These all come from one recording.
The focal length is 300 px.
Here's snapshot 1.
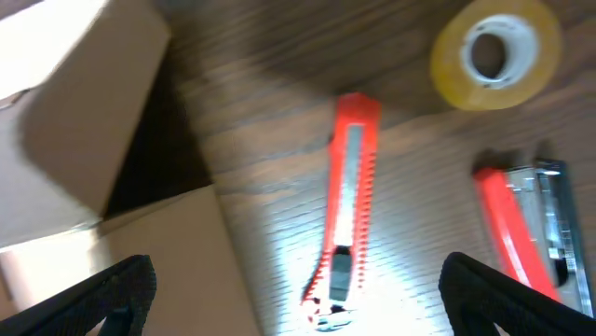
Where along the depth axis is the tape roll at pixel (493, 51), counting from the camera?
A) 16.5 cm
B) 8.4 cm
A)
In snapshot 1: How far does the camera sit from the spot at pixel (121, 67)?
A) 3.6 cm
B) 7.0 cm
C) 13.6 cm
C)
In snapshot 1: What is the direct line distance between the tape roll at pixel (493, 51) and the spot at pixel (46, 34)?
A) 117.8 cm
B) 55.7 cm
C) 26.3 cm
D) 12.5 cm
C)
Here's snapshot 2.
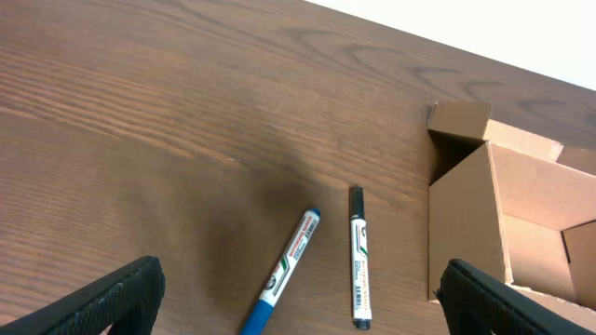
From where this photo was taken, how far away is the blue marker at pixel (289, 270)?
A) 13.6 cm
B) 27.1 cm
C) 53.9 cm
B)
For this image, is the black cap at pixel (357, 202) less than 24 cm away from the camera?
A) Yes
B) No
B)
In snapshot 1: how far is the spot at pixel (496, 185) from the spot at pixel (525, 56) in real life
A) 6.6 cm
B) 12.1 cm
A)
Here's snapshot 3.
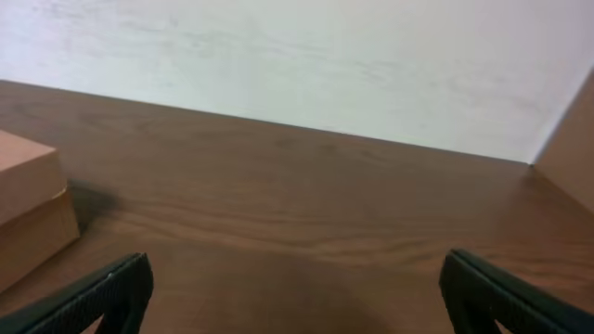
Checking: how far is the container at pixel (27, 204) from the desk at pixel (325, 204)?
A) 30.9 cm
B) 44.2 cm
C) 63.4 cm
A)
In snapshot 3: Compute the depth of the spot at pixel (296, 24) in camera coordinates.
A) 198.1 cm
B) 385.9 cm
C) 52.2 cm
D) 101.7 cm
C)
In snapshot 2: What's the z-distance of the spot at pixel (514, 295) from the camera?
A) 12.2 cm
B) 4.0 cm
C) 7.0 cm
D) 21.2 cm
C)
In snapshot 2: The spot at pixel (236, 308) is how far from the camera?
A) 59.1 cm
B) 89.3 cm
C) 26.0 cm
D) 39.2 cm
C)
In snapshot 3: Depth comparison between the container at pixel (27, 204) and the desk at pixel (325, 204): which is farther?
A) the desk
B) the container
A)
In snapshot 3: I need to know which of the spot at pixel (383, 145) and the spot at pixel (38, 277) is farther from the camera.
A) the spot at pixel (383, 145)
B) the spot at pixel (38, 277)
A)
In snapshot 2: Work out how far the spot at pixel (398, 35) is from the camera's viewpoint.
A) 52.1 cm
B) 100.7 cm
A)
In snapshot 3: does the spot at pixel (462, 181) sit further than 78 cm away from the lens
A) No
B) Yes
A)
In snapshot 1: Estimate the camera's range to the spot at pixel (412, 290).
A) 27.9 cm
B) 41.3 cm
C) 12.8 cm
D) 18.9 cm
D)
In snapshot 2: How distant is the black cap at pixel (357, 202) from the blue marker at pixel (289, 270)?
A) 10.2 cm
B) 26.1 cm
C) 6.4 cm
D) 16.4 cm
A)
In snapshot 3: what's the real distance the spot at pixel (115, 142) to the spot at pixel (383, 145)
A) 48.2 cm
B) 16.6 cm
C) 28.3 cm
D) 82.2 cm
A)
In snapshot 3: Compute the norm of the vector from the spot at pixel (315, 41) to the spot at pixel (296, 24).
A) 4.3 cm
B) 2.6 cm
A)
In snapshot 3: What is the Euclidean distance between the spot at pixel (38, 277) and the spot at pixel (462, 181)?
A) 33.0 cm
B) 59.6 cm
B)
